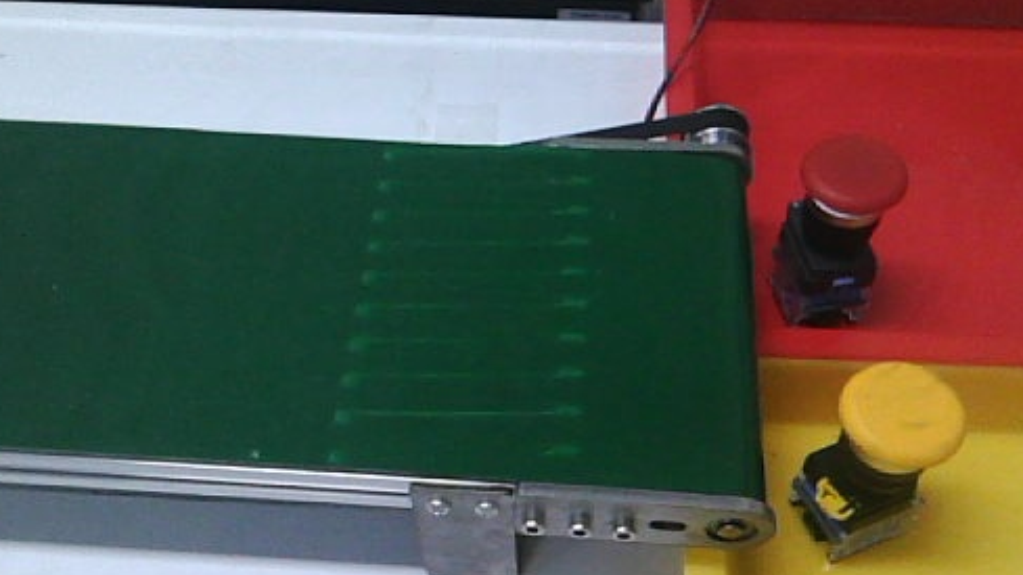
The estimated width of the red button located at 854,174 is 0.037 metres.
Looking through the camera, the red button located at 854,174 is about 0.379 metres away.
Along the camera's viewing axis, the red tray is 0.522 metres out.
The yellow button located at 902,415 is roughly 0.037 metres across.
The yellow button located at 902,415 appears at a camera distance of 0.322 metres.
